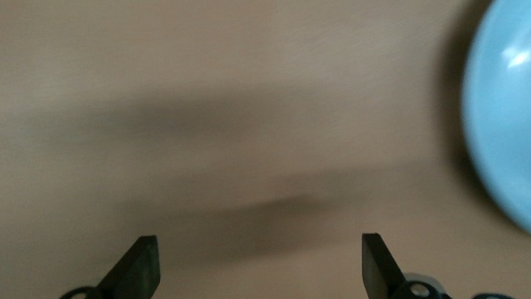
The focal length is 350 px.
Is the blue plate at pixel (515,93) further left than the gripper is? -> no
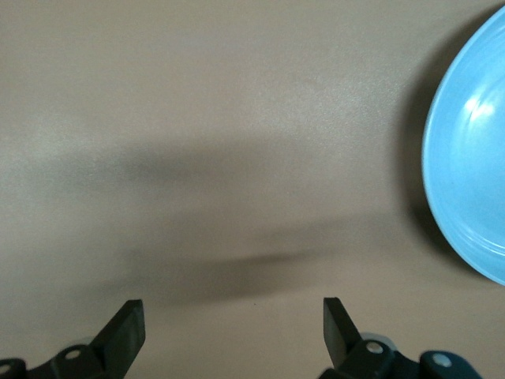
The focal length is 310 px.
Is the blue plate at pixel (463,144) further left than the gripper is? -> no
